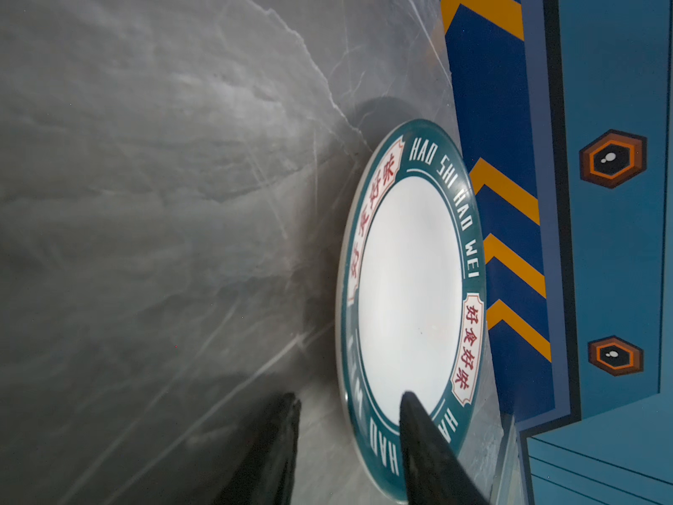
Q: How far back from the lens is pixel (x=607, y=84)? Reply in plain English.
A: 22.4 cm or so.
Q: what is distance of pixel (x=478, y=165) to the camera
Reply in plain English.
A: Somewhere near 30.5 cm.
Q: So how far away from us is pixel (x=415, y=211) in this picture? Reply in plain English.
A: Roughly 16.4 cm.
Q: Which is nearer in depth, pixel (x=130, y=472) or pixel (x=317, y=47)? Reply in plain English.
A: Pixel (x=130, y=472).
